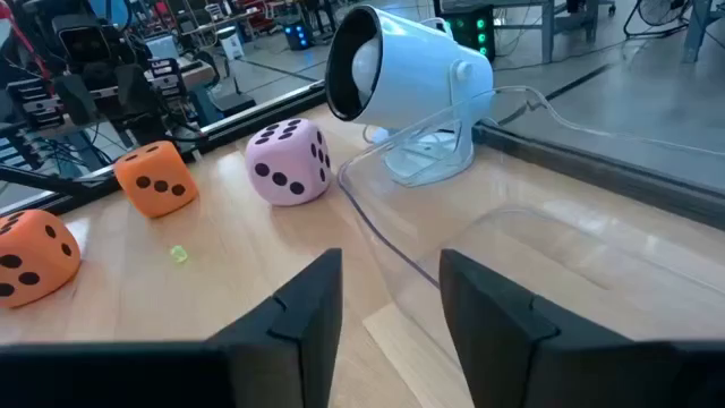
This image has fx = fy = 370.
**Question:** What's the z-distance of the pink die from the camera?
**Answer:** 15.7 inches

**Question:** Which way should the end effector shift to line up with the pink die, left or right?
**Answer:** left

